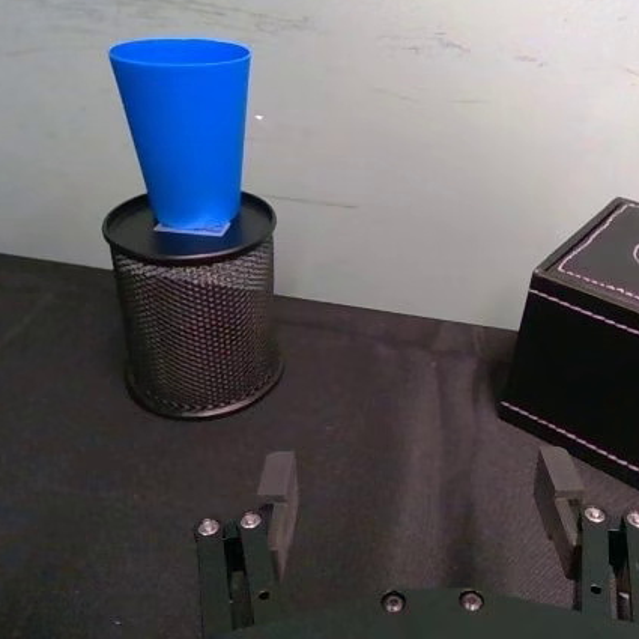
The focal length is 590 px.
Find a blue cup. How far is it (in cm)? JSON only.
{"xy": [182, 89], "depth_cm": 25.2}
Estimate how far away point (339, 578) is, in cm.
24.4
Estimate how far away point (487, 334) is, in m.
0.39
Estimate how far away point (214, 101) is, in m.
0.26
